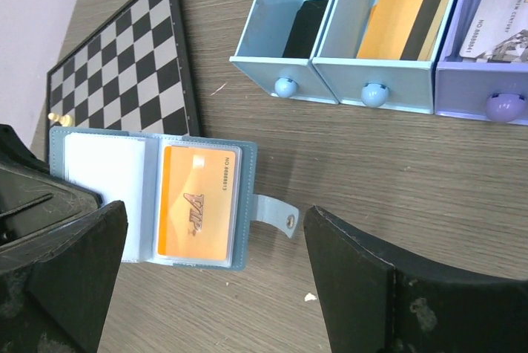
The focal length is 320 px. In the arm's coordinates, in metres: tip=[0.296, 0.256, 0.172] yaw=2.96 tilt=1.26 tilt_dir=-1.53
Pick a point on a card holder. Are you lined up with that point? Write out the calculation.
Card holder: pixel (179, 177)
Where the gripper would land if it went straight down: (296, 234)
Error right in the image ≈ -0.071 m
Error up in the image ≈ 0.042 m
Image right, in the arm's axes = (cos(yaw), sin(yaw)) = (cos(2.96), sin(2.96)) = (-0.984, 0.181)
Image up, in the arm's axes = (-sin(yaw), cos(yaw)) = (-0.181, -0.984)
Move = error right × image right + error up × image up = -0.071 × (-0.984, 0.181) + 0.042 × (-0.181, -0.984) = (0.062, -0.054) m
Goal = tip + move = (0.296, 0.256) + (0.062, -0.054) = (0.358, 0.202) m
Length of the move = √(0.062² + (-0.054)²) = 0.082 m
Lined up (within 0.02 m)? 0.082 ≥ 0.02, so no
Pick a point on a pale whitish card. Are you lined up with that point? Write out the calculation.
Pale whitish card: pixel (500, 36)
Where the gripper would land if it went straight down: (296, 234)
Error right in the image ≈ 0.142 m
Error up in the image ≈ 0.130 m
Image right, in the arm's axes = (cos(yaw), sin(yaw)) = (cos(2.96), sin(2.96)) = (-0.984, 0.181)
Image up, in the arm's axes = (-sin(yaw), cos(yaw)) = (-0.181, -0.984)
Move = error right × image right + error up × image up = 0.142 × (-0.984, 0.181) + 0.130 × (-0.181, -0.984) = (-0.163, -0.102) m
Goal = tip + move = (0.296, 0.256) + (-0.163, -0.102) = (0.133, 0.154) m
Length of the move = √((-0.163)² + (-0.102)²) = 0.192 m
Lined up (within 0.02 m)? 0.192 ≥ 0.02, so no
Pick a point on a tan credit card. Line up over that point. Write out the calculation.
Tan credit card: pixel (199, 169)
Where the gripper would land if it went straight down: (296, 234)
Error right in the image ≈ -0.056 m
Error up in the image ≈ 0.048 m
Image right, in the arm's axes = (cos(yaw), sin(yaw)) = (cos(2.96), sin(2.96)) = (-0.984, 0.181)
Image up, in the arm's axes = (-sin(yaw), cos(yaw)) = (-0.181, -0.984)
Move = error right × image right + error up × image up = -0.056 × (-0.984, 0.181) + 0.048 × (-0.181, -0.984) = (0.046, -0.057) m
Goal = tip + move = (0.296, 0.256) + (0.046, -0.057) = (0.342, 0.199) m
Length of the move = √(0.046² + (-0.057)²) = 0.073 m
Lined up to begin with (within 0.02 m)? 0.073 ≥ 0.02, so no
